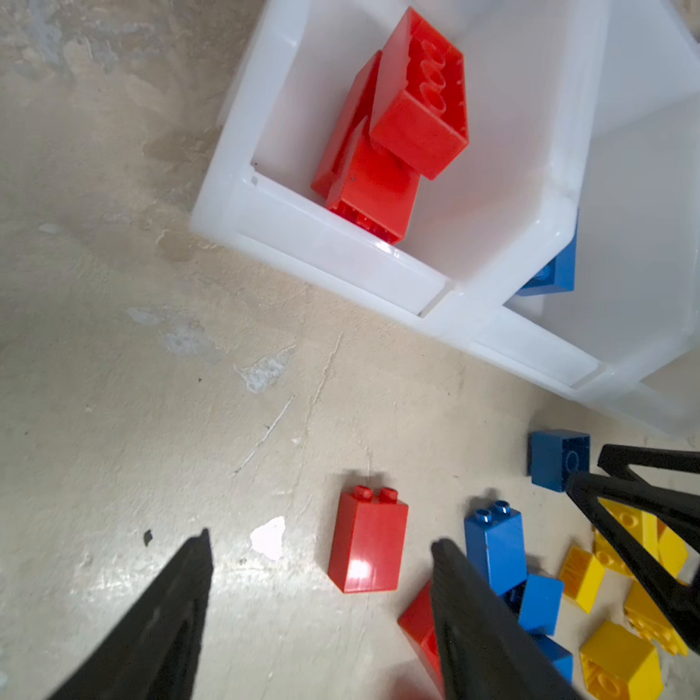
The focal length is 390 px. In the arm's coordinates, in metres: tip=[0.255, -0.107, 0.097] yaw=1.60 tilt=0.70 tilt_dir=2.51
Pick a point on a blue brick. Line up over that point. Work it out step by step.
Blue brick: pixel (534, 599)
Where the gripper would land: (225, 477)
Gap right in the picture ≈ 0.186 m
Gap up in the picture ≈ -0.088 m
Picture right, in the arm's axes = (cos(yaw), sin(yaw)) = (cos(1.60), sin(1.60)) = (-0.029, 1.000)
Picture up, in the arm's axes = (-sin(yaw), cos(yaw)) = (-1.000, -0.029)
Move = gap right · picture right + gap up · picture up = 0.186 · (-0.029, 1.000) + (-0.088) · (-1.000, -0.029) = (0.083, 0.189) m
New position = tip + move = (0.255, -0.107) + (0.083, 0.189) = (0.338, 0.082) m
Length of the move = √(0.083² + 0.189²) = 0.206 m
Lined up before moving (within 0.02 m)? 0.206 ≥ 0.02, so no
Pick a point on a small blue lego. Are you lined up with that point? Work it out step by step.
Small blue lego: pixel (557, 448)
Where the gripper would land: (225, 477)
Gap right in the picture ≈ 0.202 m
Gap up in the picture ≈ -0.004 m
Picture right, in the arm's axes = (cos(yaw), sin(yaw)) = (cos(1.60), sin(1.60)) = (-0.029, 1.000)
Picture up, in the arm's axes = (-sin(yaw), cos(yaw)) = (-1.000, -0.029)
Move = gap right · picture right + gap up · picture up = 0.202 · (-0.029, 1.000) + (-0.004) · (-1.000, -0.029) = (-0.002, 0.202) m
New position = tip + move = (0.255, -0.107) + (-0.002, 0.202) = (0.253, 0.095) m
Length of the move = √((-0.002)² + 0.202²) = 0.202 m
Lined up (within 0.02 m)? 0.202 ≥ 0.02, so no
